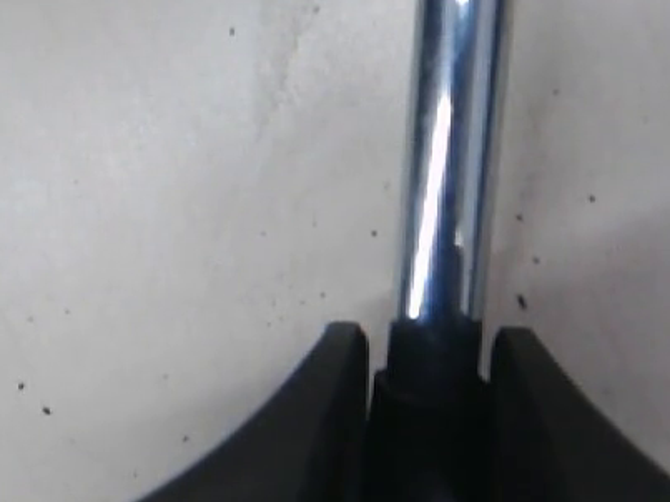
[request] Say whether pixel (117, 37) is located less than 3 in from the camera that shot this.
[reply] No
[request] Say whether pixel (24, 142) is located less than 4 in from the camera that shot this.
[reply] No
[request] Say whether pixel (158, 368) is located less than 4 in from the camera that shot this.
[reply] No
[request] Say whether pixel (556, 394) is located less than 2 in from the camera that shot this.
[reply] No
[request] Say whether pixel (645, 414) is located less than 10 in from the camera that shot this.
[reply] Yes
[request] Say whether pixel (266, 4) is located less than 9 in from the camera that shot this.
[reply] Yes
